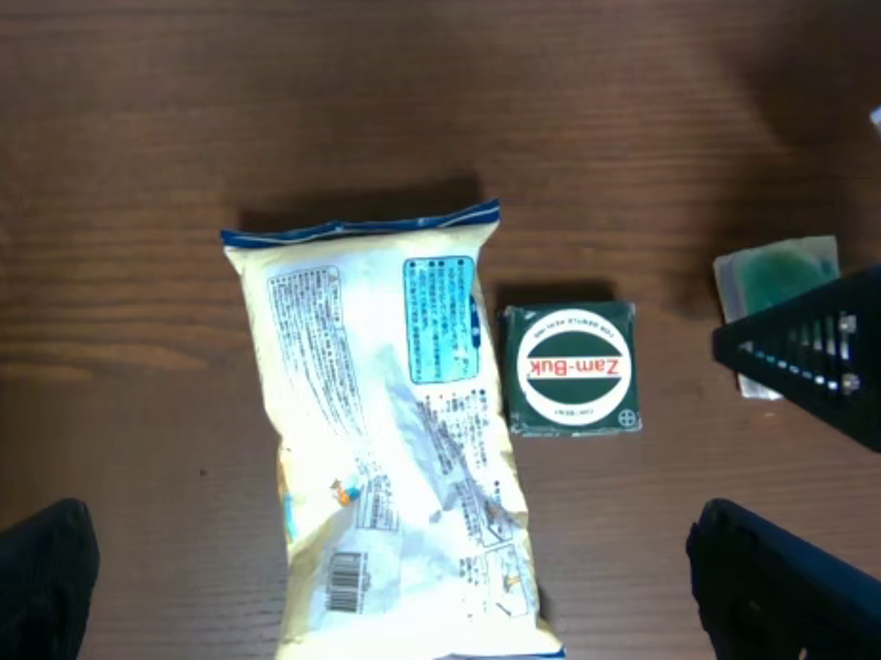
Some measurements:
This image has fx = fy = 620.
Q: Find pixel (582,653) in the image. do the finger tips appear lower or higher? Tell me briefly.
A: The finger tips are higher in the image.
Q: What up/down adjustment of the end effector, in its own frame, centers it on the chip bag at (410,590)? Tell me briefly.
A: Just 151 millimeters down.
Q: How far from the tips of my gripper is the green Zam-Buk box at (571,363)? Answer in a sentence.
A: That's about 221 millimeters.
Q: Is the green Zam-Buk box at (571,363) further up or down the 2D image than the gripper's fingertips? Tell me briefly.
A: In the 2D image, the green Zam-Buk box at (571,363) appears further up.
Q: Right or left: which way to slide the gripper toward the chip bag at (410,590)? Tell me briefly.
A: From what I can see, right.
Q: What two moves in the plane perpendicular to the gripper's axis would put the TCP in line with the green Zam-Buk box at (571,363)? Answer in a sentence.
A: It's 88 millimeters right and 79 millimeters down in the gripper's frame.
